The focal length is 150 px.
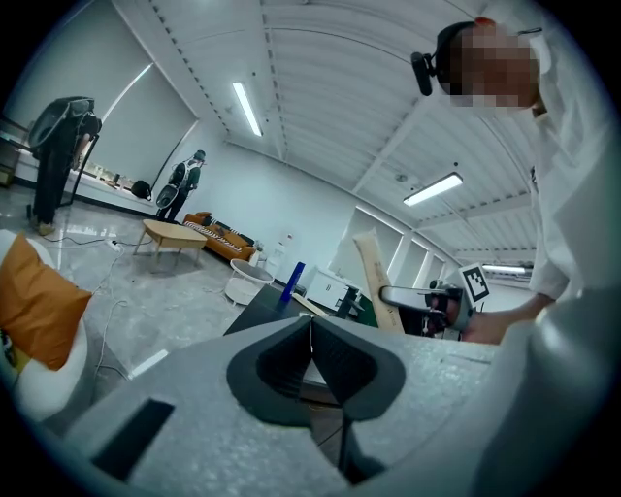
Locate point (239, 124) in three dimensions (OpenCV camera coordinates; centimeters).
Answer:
(-175.5, -292.6, 277.9)

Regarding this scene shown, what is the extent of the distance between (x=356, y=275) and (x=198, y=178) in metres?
4.092

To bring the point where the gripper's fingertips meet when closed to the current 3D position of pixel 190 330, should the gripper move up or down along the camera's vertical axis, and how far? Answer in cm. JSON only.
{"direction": "down", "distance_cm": 65.5}

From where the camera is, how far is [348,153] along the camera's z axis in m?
2.458

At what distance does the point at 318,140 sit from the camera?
244.4 centimetres

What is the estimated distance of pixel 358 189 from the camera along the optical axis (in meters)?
3.143

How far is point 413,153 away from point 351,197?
1956 millimetres

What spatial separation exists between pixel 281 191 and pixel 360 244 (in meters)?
3.586

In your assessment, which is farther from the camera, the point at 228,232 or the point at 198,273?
the point at 228,232

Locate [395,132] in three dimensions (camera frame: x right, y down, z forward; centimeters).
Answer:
(108.4, -144.1, 146.1)

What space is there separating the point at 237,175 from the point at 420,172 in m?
4.085

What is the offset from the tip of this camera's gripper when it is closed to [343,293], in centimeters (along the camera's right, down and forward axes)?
(67.8, 97.8, 282.6)

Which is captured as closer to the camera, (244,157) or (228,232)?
(228,232)

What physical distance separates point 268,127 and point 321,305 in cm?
403.5

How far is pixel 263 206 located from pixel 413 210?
3.623m

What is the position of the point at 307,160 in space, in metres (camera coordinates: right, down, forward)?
(-0.098, -2.046, 3.298)

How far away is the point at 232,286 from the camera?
1662 mm

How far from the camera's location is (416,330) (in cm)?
18.0

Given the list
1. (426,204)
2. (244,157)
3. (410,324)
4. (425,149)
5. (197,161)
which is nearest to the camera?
(410,324)

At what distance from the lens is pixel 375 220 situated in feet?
11.951

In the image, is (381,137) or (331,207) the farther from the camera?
(331,207)

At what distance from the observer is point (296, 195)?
3.502 metres

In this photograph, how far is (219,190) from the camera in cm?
338.8

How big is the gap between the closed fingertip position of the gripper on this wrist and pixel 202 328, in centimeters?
147.2

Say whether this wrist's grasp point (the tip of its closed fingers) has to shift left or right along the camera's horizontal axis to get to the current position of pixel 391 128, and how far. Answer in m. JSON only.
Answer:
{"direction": "right", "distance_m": 1.079}

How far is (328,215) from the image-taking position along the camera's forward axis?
3.535m

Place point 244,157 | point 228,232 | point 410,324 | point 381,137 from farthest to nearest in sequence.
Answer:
point 244,157 → point 228,232 → point 381,137 → point 410,324
